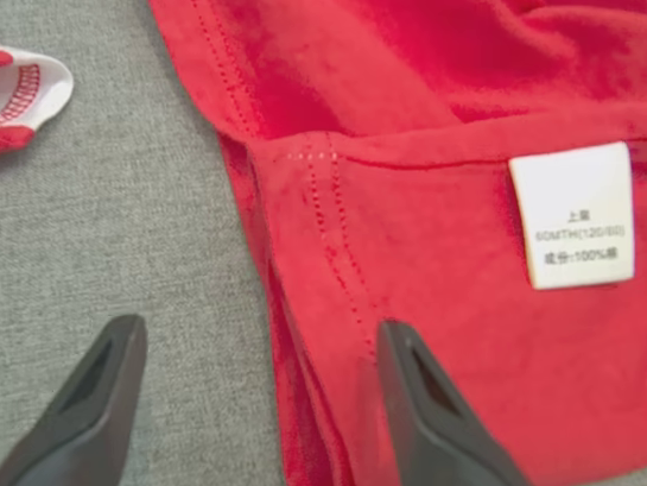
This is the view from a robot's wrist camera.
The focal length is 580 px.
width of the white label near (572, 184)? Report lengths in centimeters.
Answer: Around 2.7 centimeters.
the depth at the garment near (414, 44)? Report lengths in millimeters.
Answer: Around 165 millimeters.
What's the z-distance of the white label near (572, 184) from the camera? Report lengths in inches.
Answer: Around 5.3 inches.
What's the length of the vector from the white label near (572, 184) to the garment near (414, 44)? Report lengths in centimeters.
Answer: Around 6.2 centimeters.
